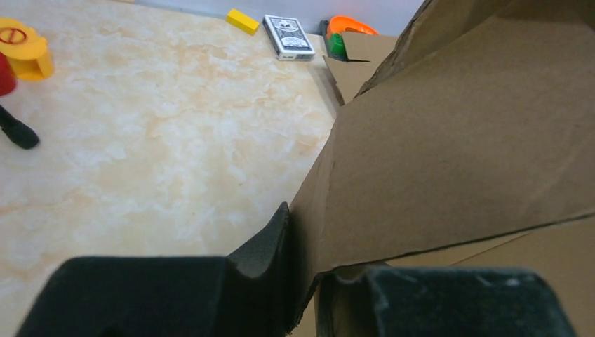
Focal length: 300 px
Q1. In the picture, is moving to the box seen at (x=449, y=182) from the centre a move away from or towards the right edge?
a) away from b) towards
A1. b) towards

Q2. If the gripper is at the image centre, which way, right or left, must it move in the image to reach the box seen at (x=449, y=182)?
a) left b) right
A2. b) right

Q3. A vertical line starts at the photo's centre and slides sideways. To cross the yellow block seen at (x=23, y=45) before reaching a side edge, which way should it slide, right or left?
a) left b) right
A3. a) left

